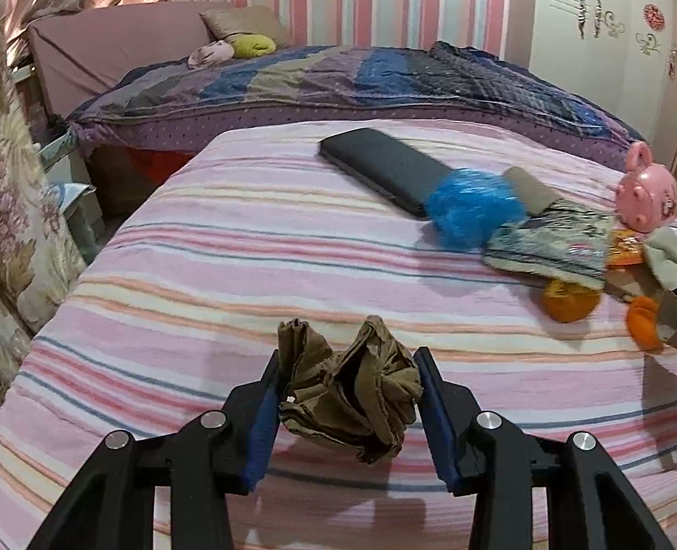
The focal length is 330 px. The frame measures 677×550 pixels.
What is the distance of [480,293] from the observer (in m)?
0.198

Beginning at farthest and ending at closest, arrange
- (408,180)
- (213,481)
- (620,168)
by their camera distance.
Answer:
(620,168) → (408,180) → (213,481)

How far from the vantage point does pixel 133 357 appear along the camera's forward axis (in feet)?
0.513

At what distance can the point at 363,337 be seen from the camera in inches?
3.81

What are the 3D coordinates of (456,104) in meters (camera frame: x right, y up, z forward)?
(0.292, 0.426, 0.720)

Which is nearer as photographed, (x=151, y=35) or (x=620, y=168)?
(x=620, y=168)

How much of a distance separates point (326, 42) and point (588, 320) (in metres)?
2.809

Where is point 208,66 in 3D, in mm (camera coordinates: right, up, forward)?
(-595, 940, 1212)

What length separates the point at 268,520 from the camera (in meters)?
0.102

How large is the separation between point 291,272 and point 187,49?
7.022ft

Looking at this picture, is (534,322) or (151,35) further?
(151,35)

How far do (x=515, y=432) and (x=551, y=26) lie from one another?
2.413 metres

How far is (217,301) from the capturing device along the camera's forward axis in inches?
7.49

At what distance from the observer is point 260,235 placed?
0.239 metres

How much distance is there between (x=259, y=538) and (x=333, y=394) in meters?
0.072

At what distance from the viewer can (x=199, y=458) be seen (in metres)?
0.061

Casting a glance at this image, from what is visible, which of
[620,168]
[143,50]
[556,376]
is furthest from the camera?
[143,50]

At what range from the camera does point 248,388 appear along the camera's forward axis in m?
0.090

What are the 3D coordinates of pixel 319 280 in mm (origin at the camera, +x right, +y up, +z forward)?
(-12, -3, 205)

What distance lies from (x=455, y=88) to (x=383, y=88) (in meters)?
0.194

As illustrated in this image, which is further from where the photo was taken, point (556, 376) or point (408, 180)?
point (408, 180)

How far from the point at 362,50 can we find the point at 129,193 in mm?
1324

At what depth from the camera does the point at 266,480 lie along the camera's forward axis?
11.6cm
